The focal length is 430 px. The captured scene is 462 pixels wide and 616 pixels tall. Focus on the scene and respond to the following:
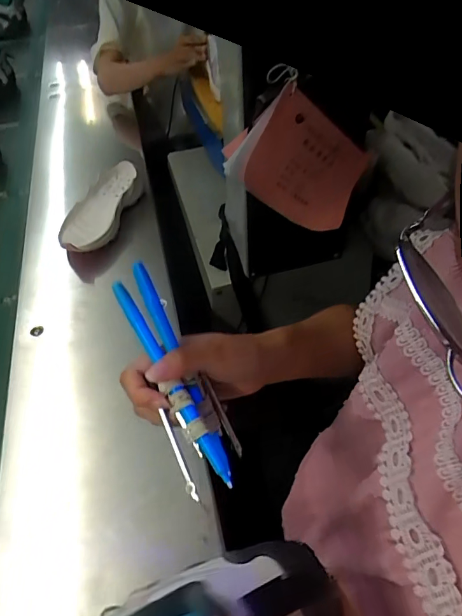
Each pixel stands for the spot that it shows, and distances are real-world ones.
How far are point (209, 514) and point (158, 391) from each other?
218 millimetres

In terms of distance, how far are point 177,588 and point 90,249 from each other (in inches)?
21.36

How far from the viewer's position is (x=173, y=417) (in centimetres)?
29.9

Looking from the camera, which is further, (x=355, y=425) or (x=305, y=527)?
(x=305, y=527)

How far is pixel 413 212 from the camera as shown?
83.4 cm

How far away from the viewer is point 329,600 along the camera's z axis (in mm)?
257

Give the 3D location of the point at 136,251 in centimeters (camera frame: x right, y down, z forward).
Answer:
(-16.8, -10.1, 76.1)

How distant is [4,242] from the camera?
94.3 centimetres

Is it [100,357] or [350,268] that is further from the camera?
[350,268]

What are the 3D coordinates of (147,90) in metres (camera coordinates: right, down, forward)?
(-0.181, -0.470, 0.924)

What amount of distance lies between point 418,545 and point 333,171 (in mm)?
441

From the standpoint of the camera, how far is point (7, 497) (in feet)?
1.547

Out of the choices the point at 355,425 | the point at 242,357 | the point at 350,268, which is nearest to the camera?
the point at 242,357

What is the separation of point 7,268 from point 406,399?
3.111 feet

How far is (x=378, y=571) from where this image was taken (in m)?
0.326

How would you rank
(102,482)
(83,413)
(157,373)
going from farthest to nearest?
(83,413), (102,482), (157,373)

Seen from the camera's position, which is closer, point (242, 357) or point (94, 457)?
point (242, 357)

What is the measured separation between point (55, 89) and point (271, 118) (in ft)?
2.244

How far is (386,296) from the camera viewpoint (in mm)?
406

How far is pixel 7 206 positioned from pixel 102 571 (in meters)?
0.730

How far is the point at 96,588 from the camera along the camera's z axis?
40.8 cm

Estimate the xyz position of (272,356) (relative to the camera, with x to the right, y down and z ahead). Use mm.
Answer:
(33, 39, 345)

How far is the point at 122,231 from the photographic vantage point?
74.7 cm
